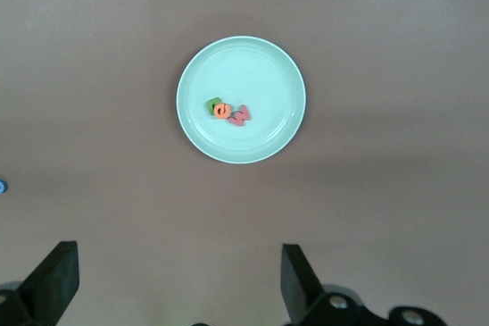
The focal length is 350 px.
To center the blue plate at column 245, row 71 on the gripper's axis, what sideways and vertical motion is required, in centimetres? right 7.7, up 10.0
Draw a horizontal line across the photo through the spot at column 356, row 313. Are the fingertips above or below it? above
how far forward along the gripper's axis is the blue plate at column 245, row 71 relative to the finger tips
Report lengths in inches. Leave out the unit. 15.2
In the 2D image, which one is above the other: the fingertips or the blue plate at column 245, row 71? the blue plate at column 245, row 71
